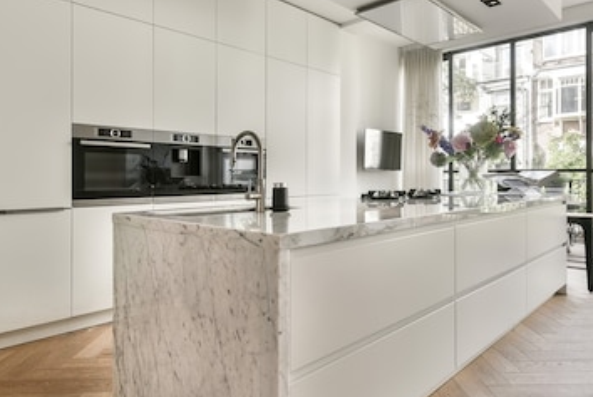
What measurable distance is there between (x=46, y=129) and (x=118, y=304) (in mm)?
1399

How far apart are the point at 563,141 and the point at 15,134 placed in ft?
16.3

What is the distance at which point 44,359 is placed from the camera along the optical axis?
2.47m

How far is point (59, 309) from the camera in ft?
9.19

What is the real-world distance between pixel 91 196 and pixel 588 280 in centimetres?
389

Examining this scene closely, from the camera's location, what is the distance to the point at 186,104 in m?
3.38

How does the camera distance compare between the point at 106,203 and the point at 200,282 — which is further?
the point at 106,203

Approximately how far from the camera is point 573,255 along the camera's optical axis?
4.96m

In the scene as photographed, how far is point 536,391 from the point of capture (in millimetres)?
2039

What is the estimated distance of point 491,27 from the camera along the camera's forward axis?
3.52 metres

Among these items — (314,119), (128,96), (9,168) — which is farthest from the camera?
(314,119)

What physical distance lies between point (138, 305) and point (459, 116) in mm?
5060

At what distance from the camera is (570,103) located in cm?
475

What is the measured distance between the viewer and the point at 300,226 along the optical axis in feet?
4.26

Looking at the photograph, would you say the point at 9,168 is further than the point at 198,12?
No

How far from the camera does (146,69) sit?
10.3 ft

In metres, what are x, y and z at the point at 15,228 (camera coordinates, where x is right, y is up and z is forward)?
(-1.55, -0.16, 2.58)

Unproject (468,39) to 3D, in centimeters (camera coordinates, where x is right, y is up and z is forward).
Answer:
(200, 186, 519)

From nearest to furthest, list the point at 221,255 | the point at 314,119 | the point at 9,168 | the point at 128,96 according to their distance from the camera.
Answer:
the point at 221,255 → the point at 9,168 → the point at 128,96 → the point at 314,119

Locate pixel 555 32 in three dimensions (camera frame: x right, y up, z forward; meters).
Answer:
(2.80, 1.80, 4.80)

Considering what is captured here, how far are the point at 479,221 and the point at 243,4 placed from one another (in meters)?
2.70

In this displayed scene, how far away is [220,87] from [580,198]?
3.84 m

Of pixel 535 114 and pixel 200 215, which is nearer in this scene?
pixel 200 215
